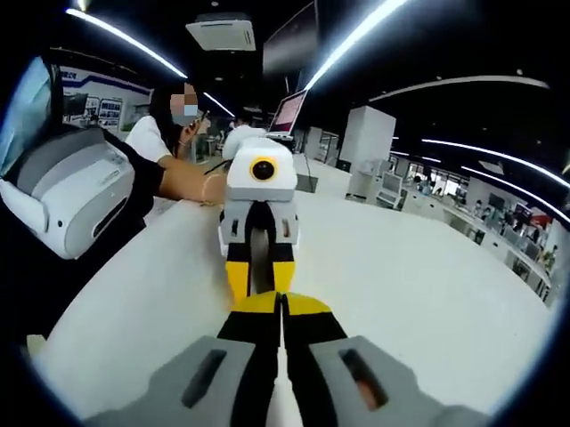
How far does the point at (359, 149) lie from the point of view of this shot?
Estimated at 437.0 cm.
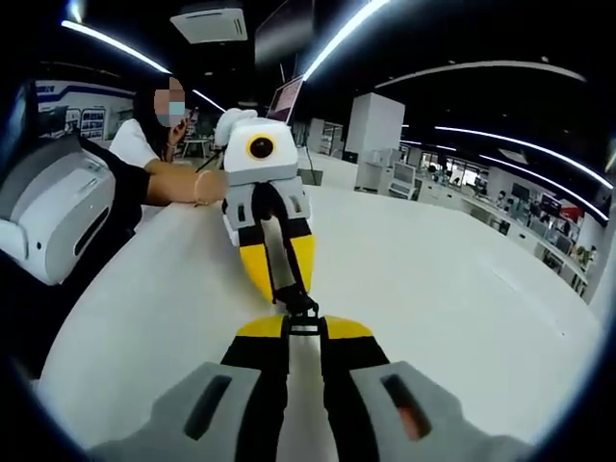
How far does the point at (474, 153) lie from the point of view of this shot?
Estimated at 379.6 cm.
